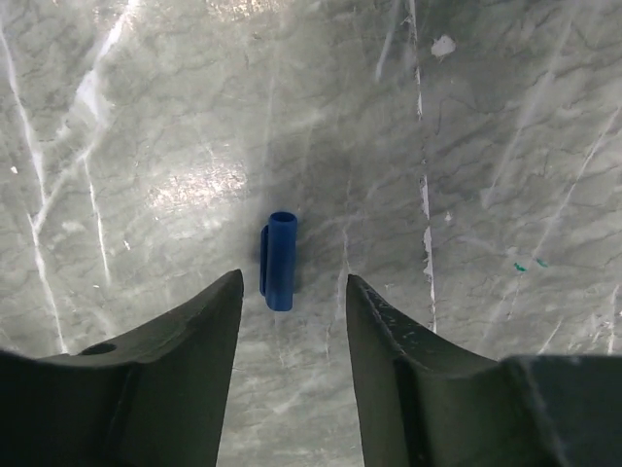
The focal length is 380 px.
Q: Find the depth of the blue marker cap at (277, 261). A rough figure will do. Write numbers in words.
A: Fifteen centimetres
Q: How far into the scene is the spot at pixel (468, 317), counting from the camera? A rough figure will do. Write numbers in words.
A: Seventeen centimetres
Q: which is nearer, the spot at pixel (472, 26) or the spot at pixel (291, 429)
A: The spot at pixel (472, 26)
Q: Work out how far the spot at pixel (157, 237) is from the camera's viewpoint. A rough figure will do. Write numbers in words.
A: Sixteen centimetres
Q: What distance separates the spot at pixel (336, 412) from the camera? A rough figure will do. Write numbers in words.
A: Twenty-one centimetres
